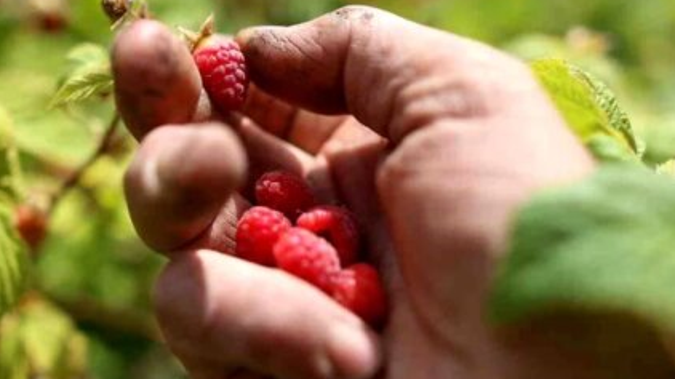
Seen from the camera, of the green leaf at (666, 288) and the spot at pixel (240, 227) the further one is the spot at pixel (240, 227).
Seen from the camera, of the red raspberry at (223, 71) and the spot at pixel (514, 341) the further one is the red raspberry at (223, 71).
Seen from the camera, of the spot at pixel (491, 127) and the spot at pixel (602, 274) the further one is the spot at pixel (491, 127).
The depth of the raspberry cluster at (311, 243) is 11.2 inches.
